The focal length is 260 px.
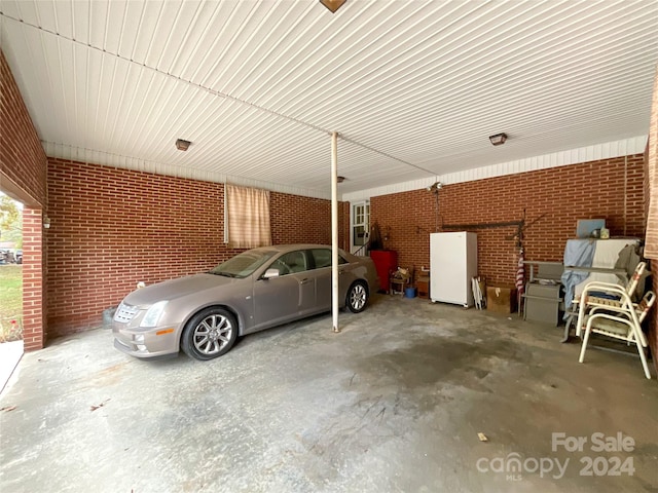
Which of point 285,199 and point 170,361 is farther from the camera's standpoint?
point 285,199

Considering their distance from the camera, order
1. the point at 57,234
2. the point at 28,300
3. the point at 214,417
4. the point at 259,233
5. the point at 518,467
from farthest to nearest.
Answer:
the point at 259,233
the point at 57,234
the point at 28,300
the point at 214,417
the point at 518,467

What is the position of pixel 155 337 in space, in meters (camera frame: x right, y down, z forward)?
(-1.84, 0.97, 2.78)

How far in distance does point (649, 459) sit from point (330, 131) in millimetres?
4231

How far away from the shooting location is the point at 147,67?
232cm

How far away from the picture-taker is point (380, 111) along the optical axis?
10.5 ft

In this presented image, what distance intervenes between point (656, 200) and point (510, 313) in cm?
392

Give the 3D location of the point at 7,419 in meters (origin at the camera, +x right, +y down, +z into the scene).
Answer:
(-2.55, 1.37, 2.07)

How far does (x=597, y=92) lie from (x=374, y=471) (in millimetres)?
4113

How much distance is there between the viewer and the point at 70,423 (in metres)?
2.04

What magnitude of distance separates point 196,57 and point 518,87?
3100 millimetres

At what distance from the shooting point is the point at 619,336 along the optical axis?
2838 millimetres

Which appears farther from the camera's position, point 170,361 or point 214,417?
point 170,361

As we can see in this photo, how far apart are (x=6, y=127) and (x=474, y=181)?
276 inches

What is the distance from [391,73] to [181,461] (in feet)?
11.3

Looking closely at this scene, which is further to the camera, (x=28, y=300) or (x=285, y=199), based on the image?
(x=285, y=199)

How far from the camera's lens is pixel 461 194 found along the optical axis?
19.8ft

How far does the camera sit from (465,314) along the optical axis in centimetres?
491

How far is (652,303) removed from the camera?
268 centimetres

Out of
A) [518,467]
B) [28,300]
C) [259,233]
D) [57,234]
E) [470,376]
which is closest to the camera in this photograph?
[518,467]

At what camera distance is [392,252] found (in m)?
7.01

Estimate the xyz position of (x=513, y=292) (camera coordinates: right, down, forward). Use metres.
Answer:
(3.59, 0.89, 5.09)

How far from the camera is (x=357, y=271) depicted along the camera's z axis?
5035 mm
